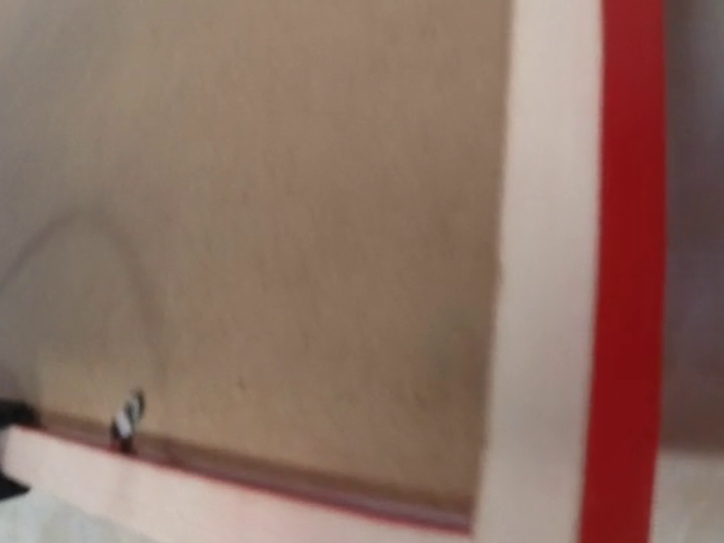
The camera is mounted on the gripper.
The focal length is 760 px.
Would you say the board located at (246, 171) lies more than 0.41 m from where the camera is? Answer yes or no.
No
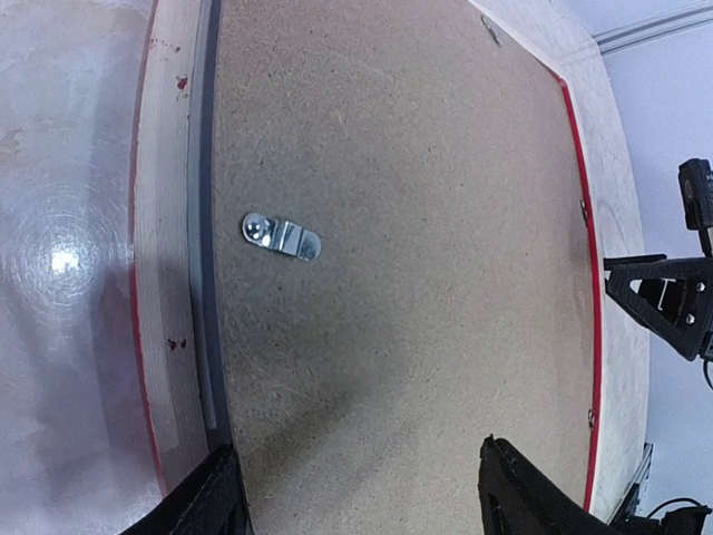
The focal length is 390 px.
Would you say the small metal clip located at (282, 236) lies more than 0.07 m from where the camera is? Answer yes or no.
Yes
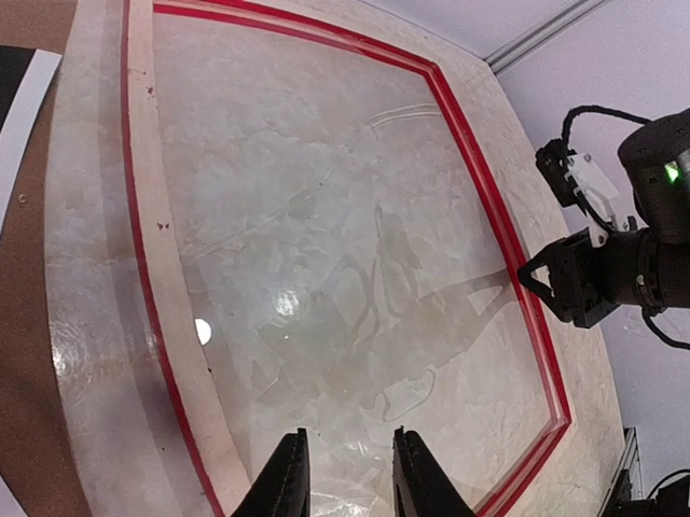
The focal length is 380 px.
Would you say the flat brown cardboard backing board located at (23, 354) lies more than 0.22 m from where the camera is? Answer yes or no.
No
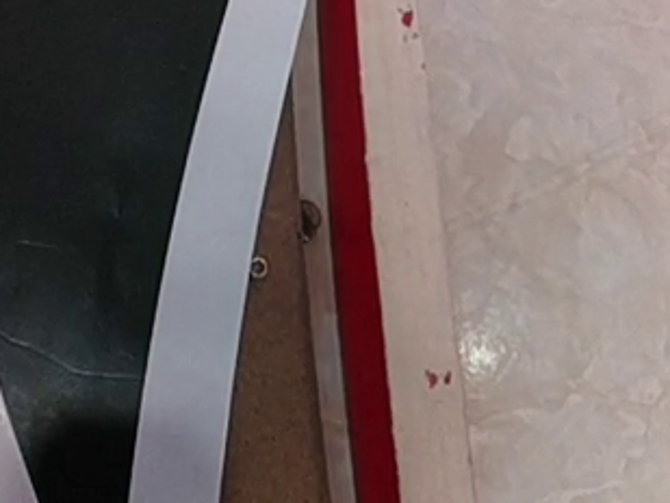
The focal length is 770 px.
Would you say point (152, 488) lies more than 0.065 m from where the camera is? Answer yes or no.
Yes
